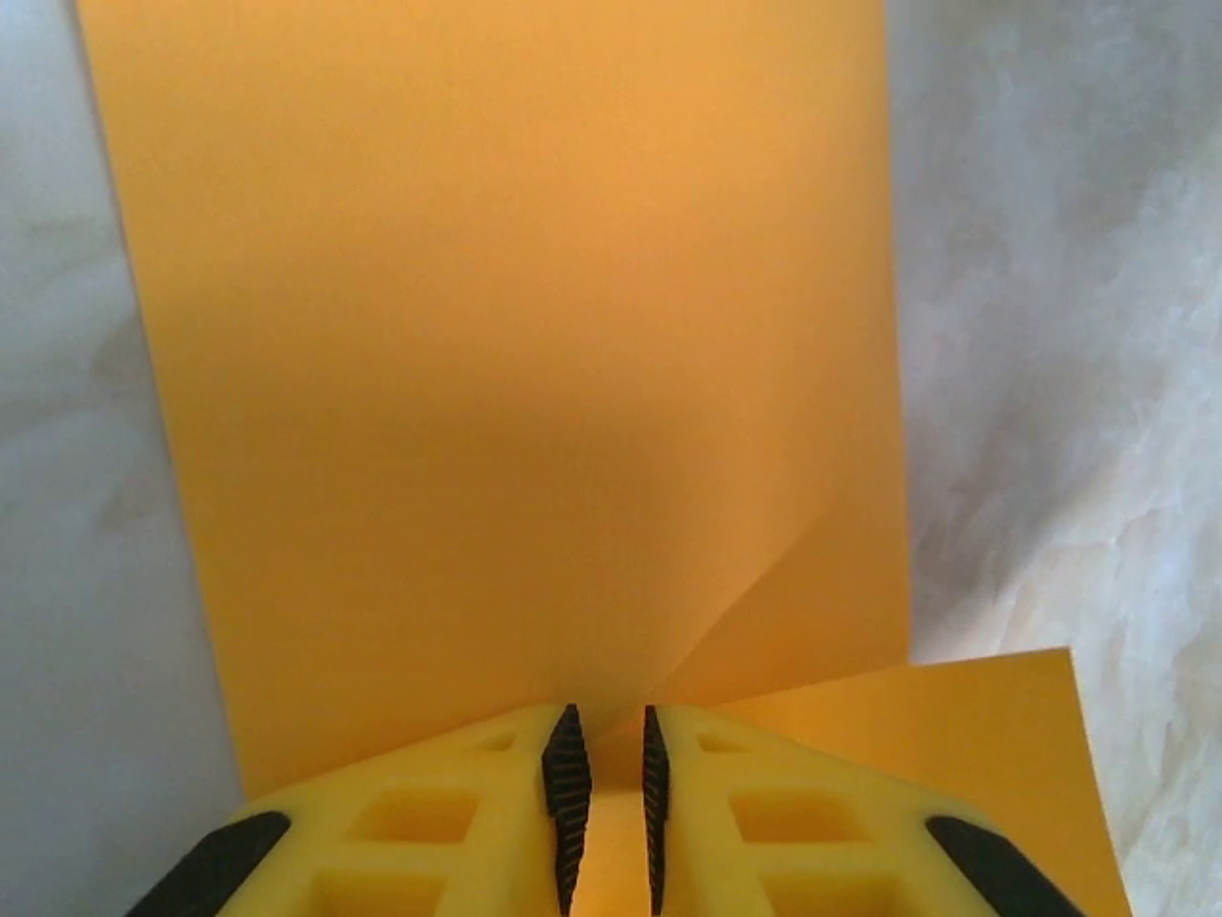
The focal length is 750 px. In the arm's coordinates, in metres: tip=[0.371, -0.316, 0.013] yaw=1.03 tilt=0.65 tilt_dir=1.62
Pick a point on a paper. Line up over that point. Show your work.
Paper: pixel (516, 344)
Spot straight below the gripper: (600, 735)
Offset right in the picture ~ -0.011 m
Offset up in the picture ~ 0.048 m
Picture right, in the arm's axes = (cos(yaw), sin(yaw)) = (cos(1.03), sin(1.03)) = (0.515, 0.857)
Picture up, in the arm's axes = (-sin(yaw), cos(yaw)) = (-0.857, 0.515)
Move = offset right * picture right + offset up * picture up = -0.011 * (0.515, 0.857) + 0.048 * (-0.857, 0.515) = (-0.047, 0.015) m
Goal = tip + move = (0.371, -0.316) + (-0.047, 0.015) = (0.324, -0.301) m
Distance to move = sqrt((-0.047)**2 + 0.015**2) = 0.049 m
Lined up before moving (within 0.02 m)? 0.049 >= 0.02, so no
